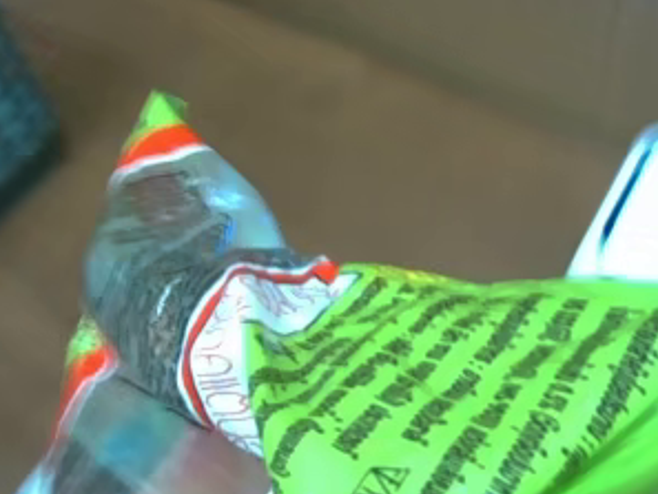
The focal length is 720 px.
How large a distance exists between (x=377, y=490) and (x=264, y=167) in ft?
1.932

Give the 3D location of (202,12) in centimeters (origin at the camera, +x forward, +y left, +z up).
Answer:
(80.7, 14.0, 26.1)

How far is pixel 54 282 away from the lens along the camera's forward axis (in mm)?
618

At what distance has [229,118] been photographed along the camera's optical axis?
2.276 feet

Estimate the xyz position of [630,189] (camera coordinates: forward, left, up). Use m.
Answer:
(0.458, -0.193, 0.037)

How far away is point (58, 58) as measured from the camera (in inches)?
31.93

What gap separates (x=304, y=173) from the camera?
2.076 ft

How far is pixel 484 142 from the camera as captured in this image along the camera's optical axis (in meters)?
0.611

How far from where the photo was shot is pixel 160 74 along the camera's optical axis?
0.757m

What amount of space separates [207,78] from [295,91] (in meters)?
0.102

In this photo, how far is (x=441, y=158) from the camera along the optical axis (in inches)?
24.05

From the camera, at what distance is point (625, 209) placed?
45.4 cm

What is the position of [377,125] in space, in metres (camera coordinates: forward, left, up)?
(0.650, -0.044, 0.109)

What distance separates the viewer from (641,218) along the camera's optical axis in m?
0.449

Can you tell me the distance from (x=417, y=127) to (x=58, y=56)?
0.434 m
